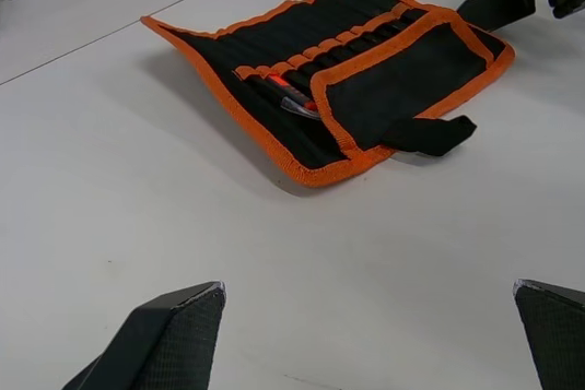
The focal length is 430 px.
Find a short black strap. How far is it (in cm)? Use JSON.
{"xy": [425, 136], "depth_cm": 23.4}
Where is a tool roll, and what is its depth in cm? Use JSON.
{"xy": [340, 79], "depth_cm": 25.3}
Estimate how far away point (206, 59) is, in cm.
24.2
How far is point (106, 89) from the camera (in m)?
0.280
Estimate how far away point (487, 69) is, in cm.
28.9
